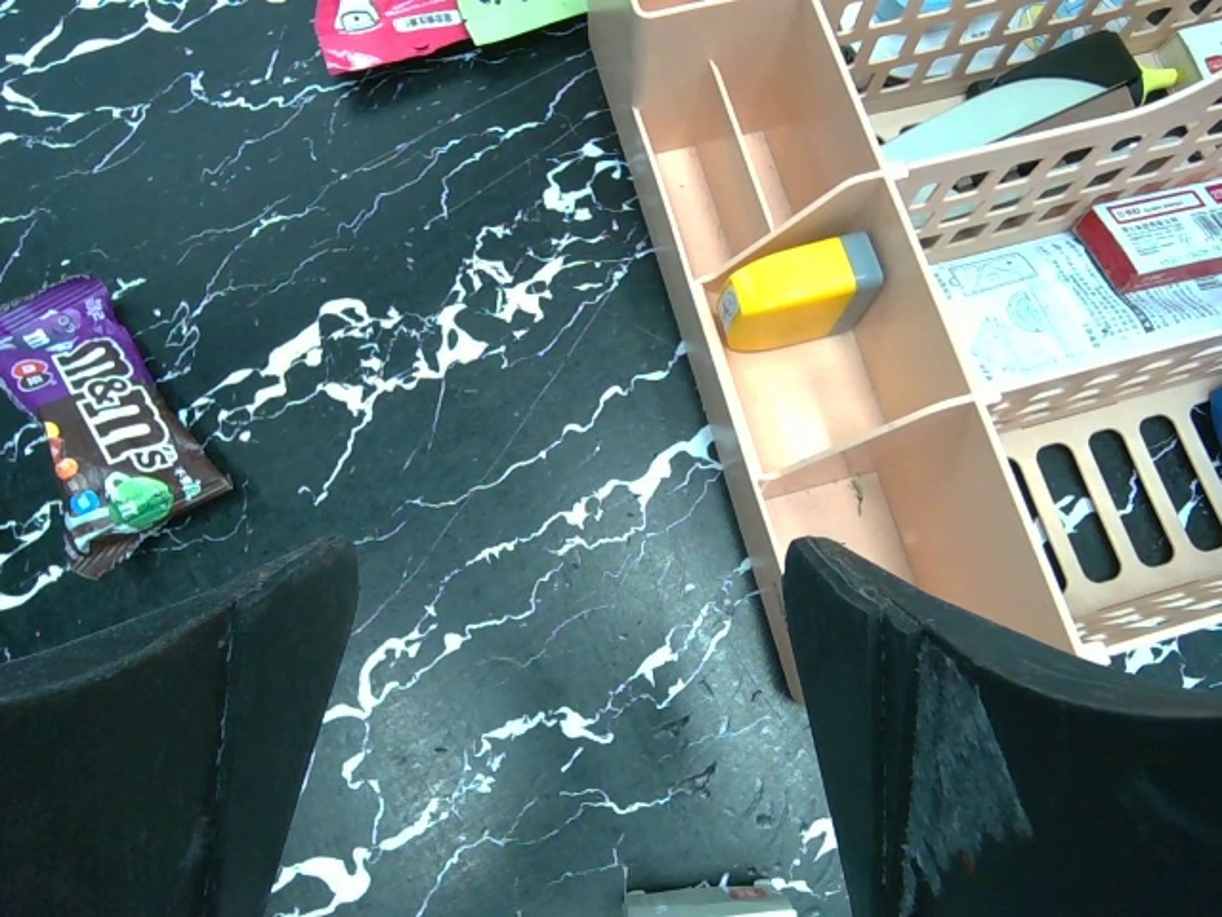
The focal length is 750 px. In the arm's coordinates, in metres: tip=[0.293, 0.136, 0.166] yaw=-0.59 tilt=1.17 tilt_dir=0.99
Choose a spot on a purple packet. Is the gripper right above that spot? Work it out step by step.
Purple packet: at (128, 463)
Going straight down, the gripper lands at: (584, 620)
Gap right in the picture ≈ -0.172 m
Gap up in the picture ≈ 0.055 m
Picture right, in the arm's axes = (cos(yaw), sin(yaw)) = (cos(-0.59), sin(-0.59)) = (0.831, -0.556)
Picture up, in the arm's axes = (-sin(yaw), cos(yaw)) = (0.556, 0.831)
Move = gap right · picture right + gap up · picture up = -0.172 · (0.831, -0.556) + 0.055 · (0.556, 0.831) = (-0.112, 0.141) m
New position = tip + move = (0.293, 0.136) + (-0.112, 0.141) = (0.181, 0.277) m
Distance to move = √((-0.112)² + 0.141²) = 0.180 m
Lined up (within 0.02 m)? 0.180 ≥ 0.02, so no
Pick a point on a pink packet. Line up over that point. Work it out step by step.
Pink packet: at (363, 33)
Going straight down, the gripper lands at: (584, 620)
Gap right in the picture ≈ -0.105 m
Gap up in the picture ≈ 0.264 m
Picture right, in the arm's axes = (cos(yaw), sin(yaw)) = (cos(-0.59), sin(-0.59)) = (0.831, -0.556)
Picture up, in the arm's axes = (-sin(yaw), cos(yaw)) = (0.556, 0.831)
Move = gap right · picture right + gap up · picture up = -0.105 · (0.831, -0.556) + 0.264 · (0.556, 0.831) = (0.060, 0.278) m
New position = tip + move = (0.293, 0.136) + (0.060, 0.278) = (0.353, 0.414) m
Distance to move = √(0.060² + 0.278²) = 0.284 m
Lined up before moving (within 0.02 m)? 0.284 ≥ 0.02, so no
